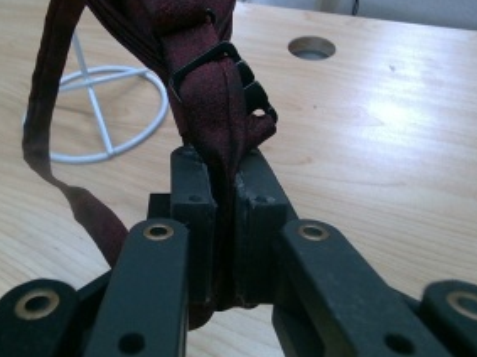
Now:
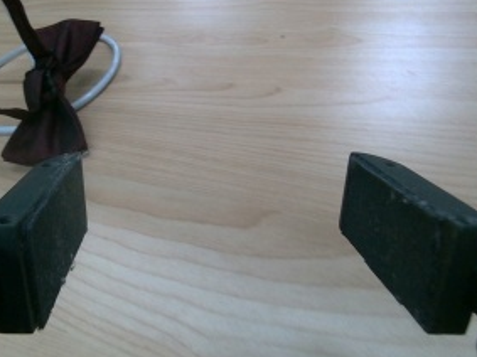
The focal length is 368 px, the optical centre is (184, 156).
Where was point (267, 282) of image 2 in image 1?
hidden
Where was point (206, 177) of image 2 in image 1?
hidden
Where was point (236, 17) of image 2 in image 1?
[274, 79]
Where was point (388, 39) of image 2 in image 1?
[406, 126]
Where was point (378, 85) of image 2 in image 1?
[395, 170]
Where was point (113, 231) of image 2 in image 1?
hidden
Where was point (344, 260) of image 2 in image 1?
hidden
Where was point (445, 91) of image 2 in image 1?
[450, 186]
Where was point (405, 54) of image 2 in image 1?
[419, 144]
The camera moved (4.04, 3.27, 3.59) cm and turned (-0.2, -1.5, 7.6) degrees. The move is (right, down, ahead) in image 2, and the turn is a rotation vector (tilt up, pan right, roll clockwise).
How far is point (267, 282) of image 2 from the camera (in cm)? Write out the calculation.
Match in image 1: hidden, so can't triangulate
Depth by eye ≈ 16.0 cm
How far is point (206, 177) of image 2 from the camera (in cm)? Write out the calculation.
Match in image 1: hidden, so can't triangulate
Depth by eye ≈ 20.6 cm
